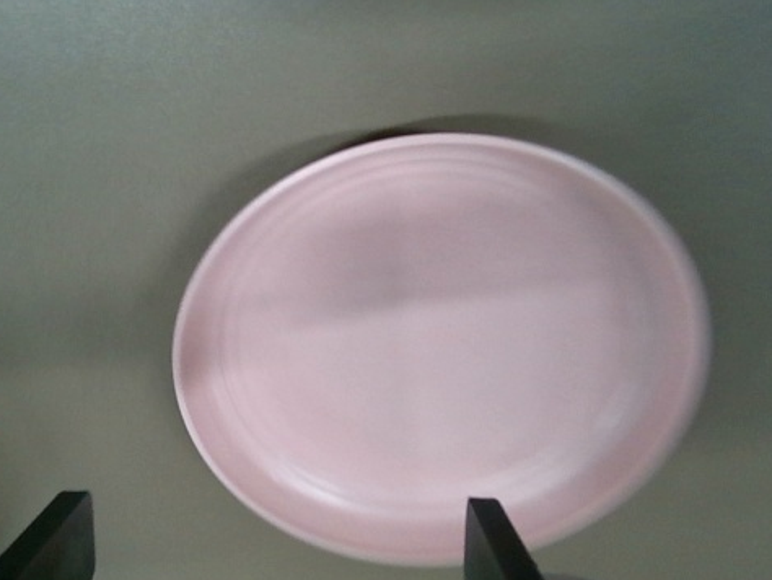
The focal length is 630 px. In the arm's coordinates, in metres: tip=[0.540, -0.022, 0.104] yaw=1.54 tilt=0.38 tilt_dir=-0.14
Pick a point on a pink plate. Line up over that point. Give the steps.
Pink plate: pixel (443, 318)
Where the gripper would land: (304, 333)
Error right in the image ≈ 0.055 m
Error up in the image ≈ 0.007 m
Image right, in the arm's axes = (cos(yaw), sin(yaw)) = (cos(1.54), sin(1.54)) = (0.031, 1.000)
Image up, in the arm's axes = (-sin(yaw), cos(yaw)) = (-1.000, 0.031)
Move = error right * image right + error up * image up = 0.055 * (0.031, 1.000) + 0.007 * (-1.000, 0.031) = (-0.005, 0.055) m
Goal = tip + move = (0.540, -0.022) + (-0.005, 0.055) = (0.535, 0.033) m
Distance to move = sqrt((-0.005)^2 + 0.055^2) = 0.055 m
Lined up before moving (within 0.02 m)? 0.055 >= 0.02, so no
